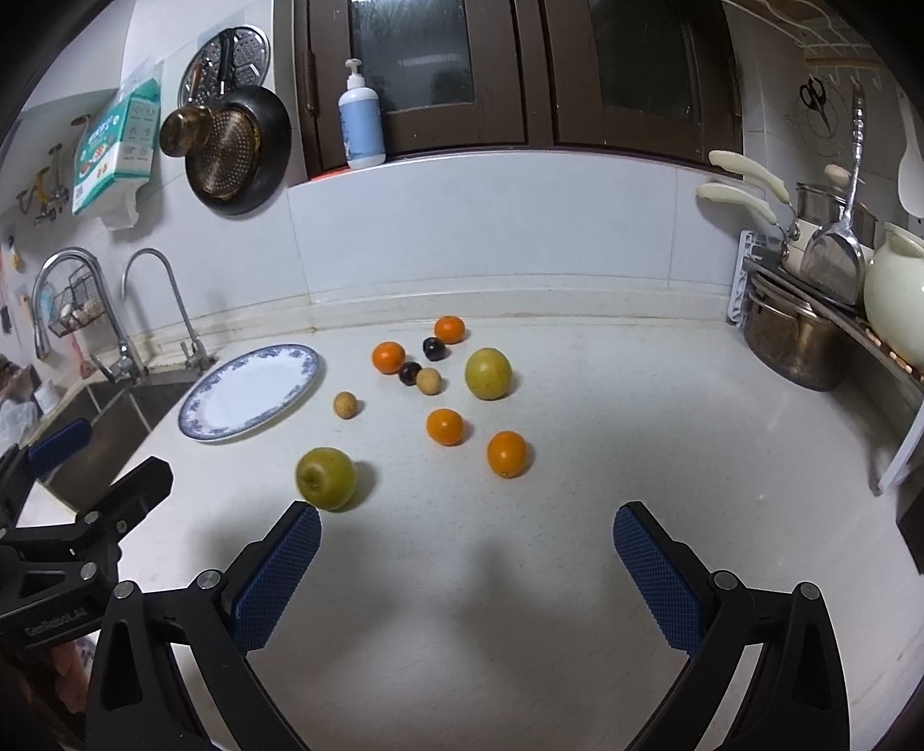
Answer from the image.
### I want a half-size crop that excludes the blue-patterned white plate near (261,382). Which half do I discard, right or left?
left

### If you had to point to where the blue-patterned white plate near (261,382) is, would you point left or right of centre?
left

